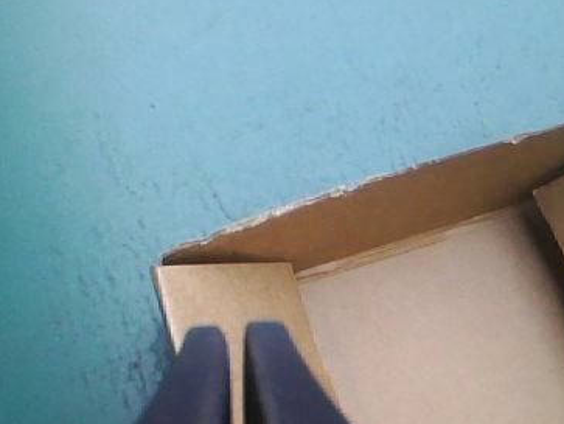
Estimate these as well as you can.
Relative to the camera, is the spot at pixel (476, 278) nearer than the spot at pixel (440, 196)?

No

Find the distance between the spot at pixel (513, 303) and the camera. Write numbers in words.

Forty-five centimetres

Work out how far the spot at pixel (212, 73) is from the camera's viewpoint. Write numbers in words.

Forty-eight centimetres

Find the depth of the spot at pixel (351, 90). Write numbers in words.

Forty-eight centimetres

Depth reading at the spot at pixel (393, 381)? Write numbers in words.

Forty-three centimetres

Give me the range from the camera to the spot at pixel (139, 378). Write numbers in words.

Forty-two centimetres

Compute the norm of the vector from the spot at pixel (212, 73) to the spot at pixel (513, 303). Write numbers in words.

Twenty-two centimetres

